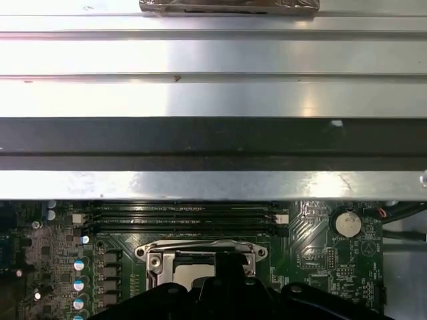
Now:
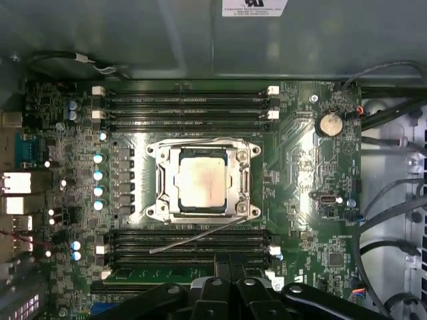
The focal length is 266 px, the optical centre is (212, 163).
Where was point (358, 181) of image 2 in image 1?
[381, 289]
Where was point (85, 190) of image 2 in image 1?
[63, 298]
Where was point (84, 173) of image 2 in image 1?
[63, 278]
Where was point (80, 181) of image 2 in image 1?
[58, 288]
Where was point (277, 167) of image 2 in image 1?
[286, 272]
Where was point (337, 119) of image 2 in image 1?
[354, 218]
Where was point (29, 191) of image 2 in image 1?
out of view
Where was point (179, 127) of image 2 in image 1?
[174, 228]
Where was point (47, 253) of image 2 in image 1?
out of view
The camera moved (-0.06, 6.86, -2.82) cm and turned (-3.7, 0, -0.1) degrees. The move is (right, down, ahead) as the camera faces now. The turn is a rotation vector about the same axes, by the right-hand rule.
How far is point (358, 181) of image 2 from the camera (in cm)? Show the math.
Match in image 1: (381, 289)
Lens distortion: small
Without the rotation = (381, 289) rotated by (3.7, 0, 0.1) degrees = (376, 269)
Parallax in y = 269 - 181 = 88 px
Pixels from centre = 269 - 163 = 106 px
Depth = (focal length * move down - pixels from centre * move ahead) / parallax = (266 * 6.86 - 106 * (-2.82)) / 88 = (1824.76 - (-298.92)) / 88 = 2123.68 / 88 = 24.1 cm
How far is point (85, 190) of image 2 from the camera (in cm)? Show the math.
Match in image 1: (63, 298)
Lens distortion: small
Without the rotation = (63, 298) rotated by (3.7, 0, 0.1) degrees = (67, 277)
Parallax in y = 277 - 190 = 87 px
Pixels from centre = 277 - 163 = 114 px
Depth = (focal length * move down - pixels from centre * move ahead) / parallax = (266 * 6.86 - 114 * (-2.82)) / 87 = (1824.76 - (-321.48)) / 87 = 2146.24 / 87 = 24.7 cm
